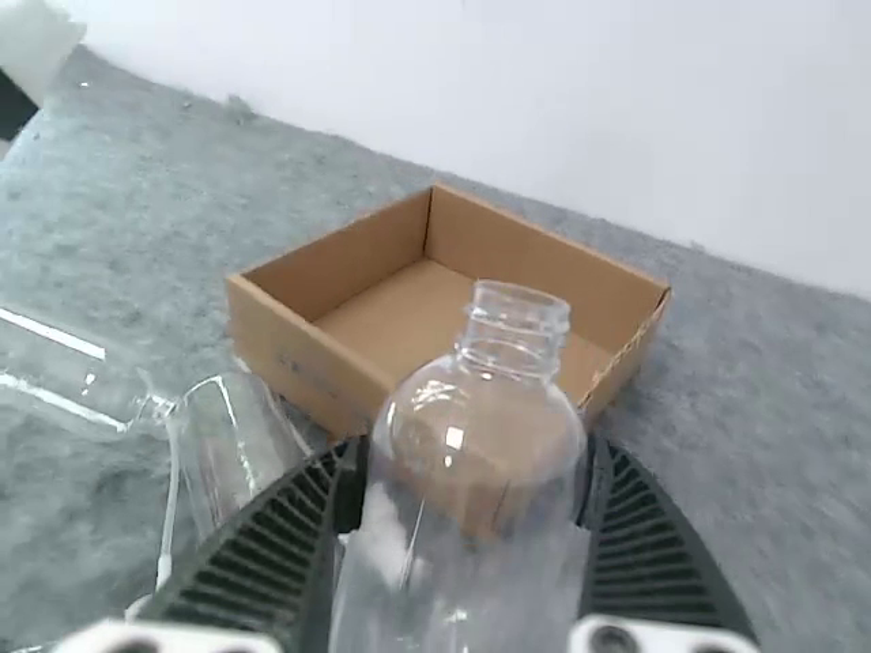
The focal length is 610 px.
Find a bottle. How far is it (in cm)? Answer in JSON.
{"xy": [457, 551], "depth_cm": 12.3}
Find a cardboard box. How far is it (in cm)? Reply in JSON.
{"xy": [334, 320], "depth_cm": 34.4}
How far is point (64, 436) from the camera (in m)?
0.27
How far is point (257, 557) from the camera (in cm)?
8.9
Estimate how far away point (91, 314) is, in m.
0.33
